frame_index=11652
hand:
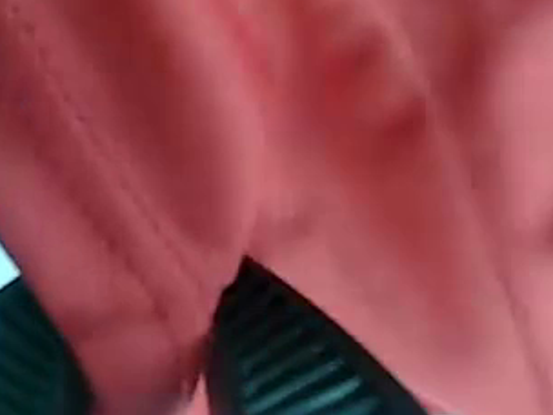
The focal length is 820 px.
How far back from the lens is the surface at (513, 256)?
It's 14.9 cm away.
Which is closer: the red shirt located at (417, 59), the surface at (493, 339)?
Looks like the red shirt located at (417, 59).
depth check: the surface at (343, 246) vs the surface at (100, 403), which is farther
The surface at (343, 246) sits farther back.
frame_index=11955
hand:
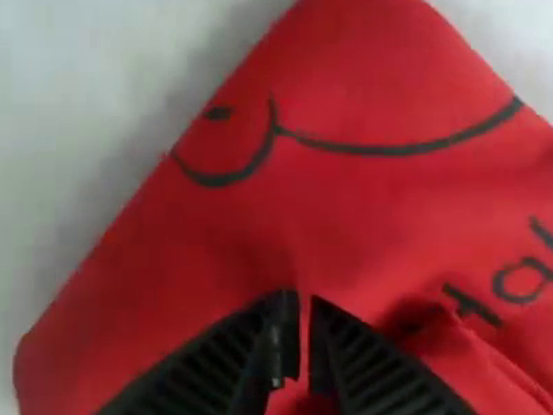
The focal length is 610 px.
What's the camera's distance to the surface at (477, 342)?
Approximately 14.5 cm.
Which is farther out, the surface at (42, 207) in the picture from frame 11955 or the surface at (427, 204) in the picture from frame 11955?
The surface at (42, 207) in the picture from frame 11955 is the farther one.
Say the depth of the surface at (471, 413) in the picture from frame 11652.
Maybe 16.3 cm.
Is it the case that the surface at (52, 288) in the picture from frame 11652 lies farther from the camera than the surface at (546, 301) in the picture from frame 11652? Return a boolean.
False
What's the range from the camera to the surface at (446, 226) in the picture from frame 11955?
I'd estimate 14.4 cm.
